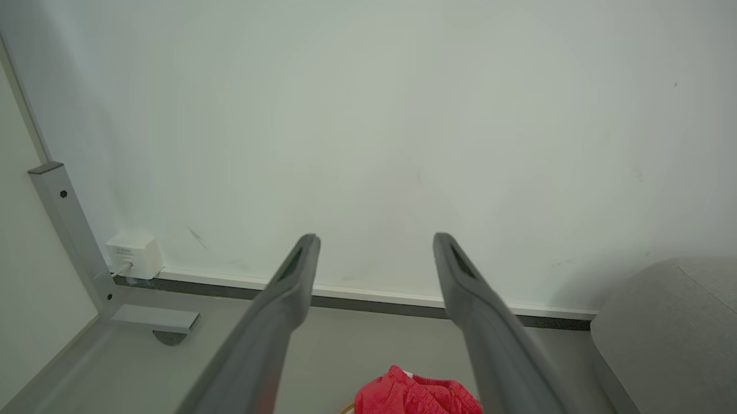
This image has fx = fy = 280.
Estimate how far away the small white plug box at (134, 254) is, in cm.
64.3
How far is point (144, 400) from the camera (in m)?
0.48
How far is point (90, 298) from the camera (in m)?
0.50
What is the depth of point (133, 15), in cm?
42.2
